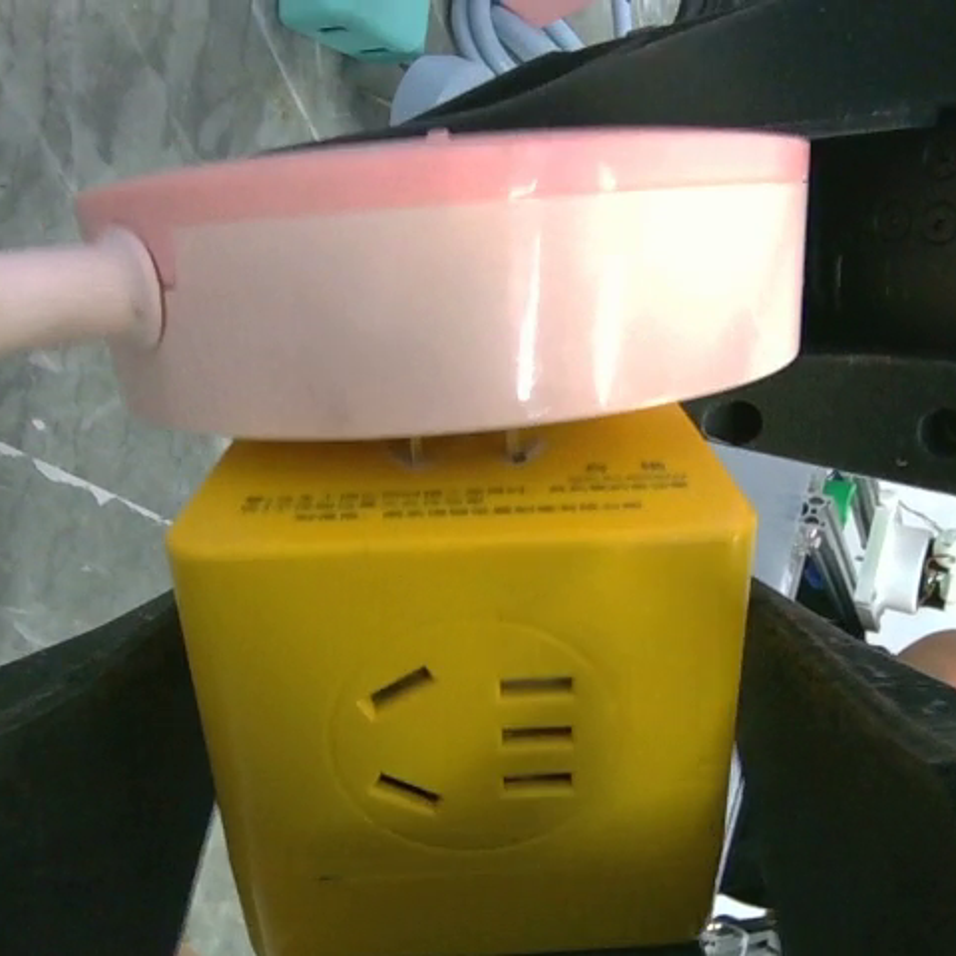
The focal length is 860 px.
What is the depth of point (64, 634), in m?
0.216
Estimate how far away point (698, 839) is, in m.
0.105
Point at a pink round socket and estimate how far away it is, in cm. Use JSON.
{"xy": [445, 283], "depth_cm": 7.7}
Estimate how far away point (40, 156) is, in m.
0.193
